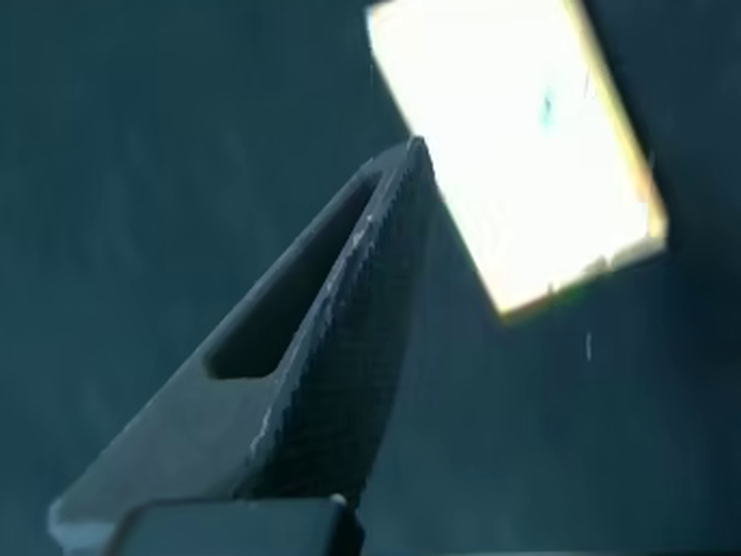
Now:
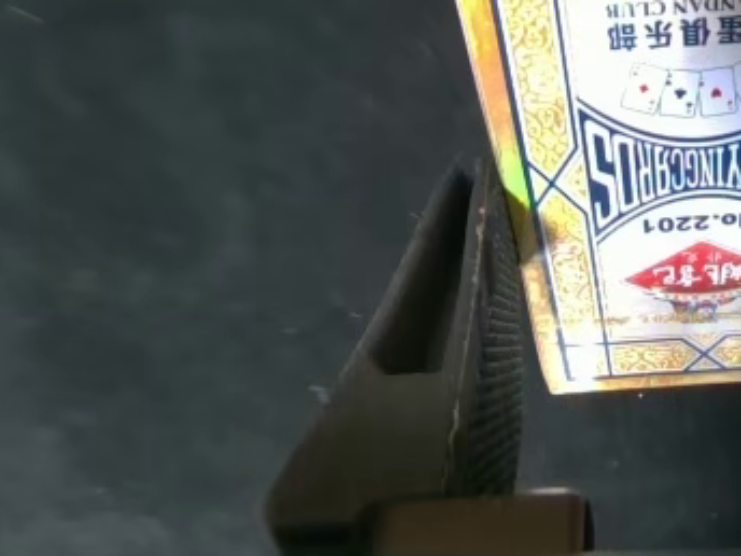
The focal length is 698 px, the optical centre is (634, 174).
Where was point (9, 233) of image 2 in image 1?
[129, 303]
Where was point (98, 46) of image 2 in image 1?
[174, 154]
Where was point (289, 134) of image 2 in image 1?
[292, 185]
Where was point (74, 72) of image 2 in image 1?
[162, 175]
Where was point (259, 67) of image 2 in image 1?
[268, 144]
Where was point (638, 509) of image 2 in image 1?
[619, 458]
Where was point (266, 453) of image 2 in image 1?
hidden
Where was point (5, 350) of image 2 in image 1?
[130, 403]
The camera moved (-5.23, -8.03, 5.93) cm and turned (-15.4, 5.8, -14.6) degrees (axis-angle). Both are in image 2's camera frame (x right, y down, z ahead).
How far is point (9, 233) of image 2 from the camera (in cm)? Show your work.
In image 1: (129, 303)
Lens distortion: too large to triangulate
Depth by eye ≈ 16.2 cm
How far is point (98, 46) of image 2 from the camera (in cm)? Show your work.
In image 1: (174, 154)
Lens distortion: too large to triangulate
Depth by eye ≈ 14.1 cm
